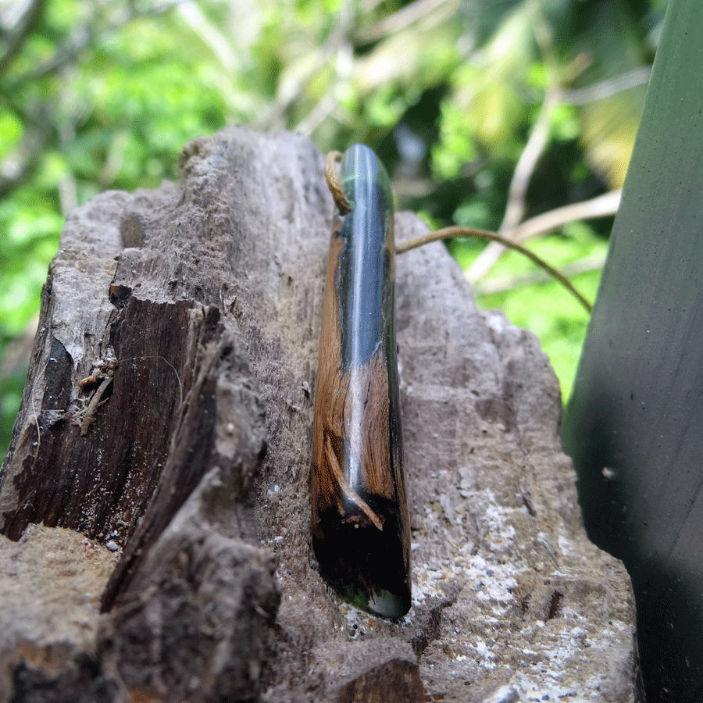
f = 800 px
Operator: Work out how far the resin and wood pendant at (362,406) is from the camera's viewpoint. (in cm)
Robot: 8.1
